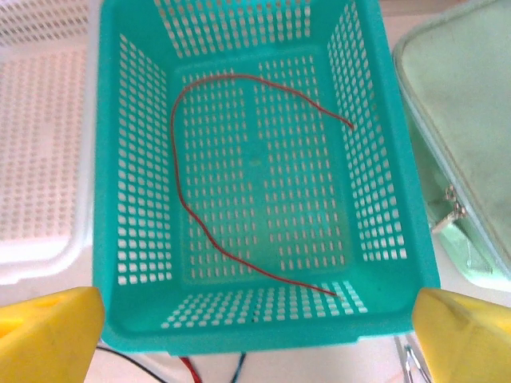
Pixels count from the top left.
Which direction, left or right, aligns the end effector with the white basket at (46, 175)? left
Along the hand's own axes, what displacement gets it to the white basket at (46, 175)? Left 10.4 inches, down 3.4 inches, forward 11.3 inches
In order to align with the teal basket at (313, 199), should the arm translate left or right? right
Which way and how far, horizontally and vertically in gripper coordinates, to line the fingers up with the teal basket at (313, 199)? Right 2.4 inches, down 3.6 inches
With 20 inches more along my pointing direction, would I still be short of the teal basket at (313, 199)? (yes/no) No
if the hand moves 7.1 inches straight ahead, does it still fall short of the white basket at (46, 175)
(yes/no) Yes
